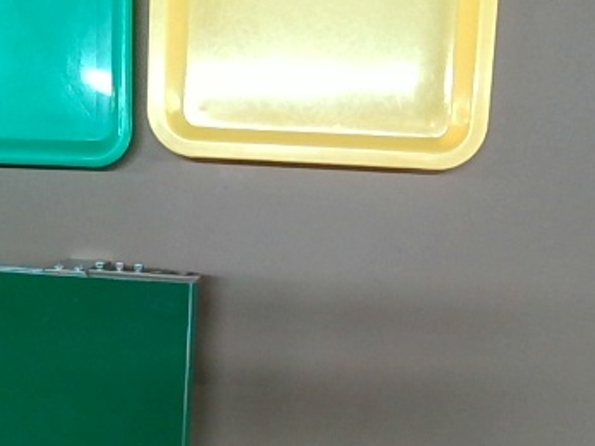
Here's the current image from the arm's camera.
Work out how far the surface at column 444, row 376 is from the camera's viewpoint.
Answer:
Approximately 557 millimetres.
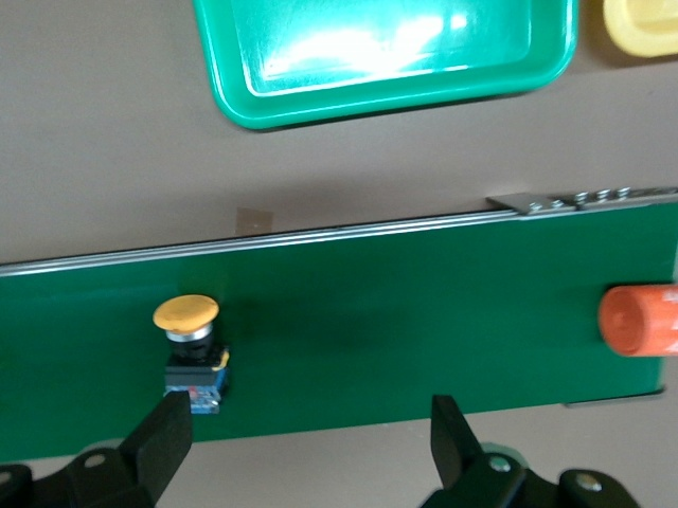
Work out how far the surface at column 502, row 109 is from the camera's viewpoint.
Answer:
Approximately 312 millimetres.
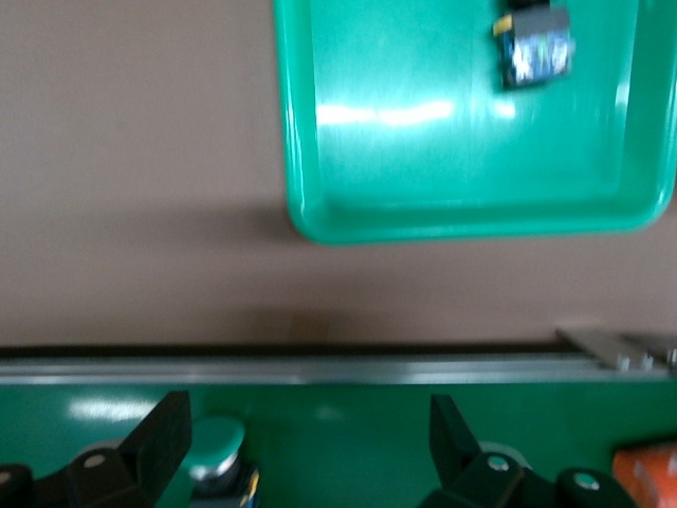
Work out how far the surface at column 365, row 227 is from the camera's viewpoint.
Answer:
Approximately 281 millimetres.
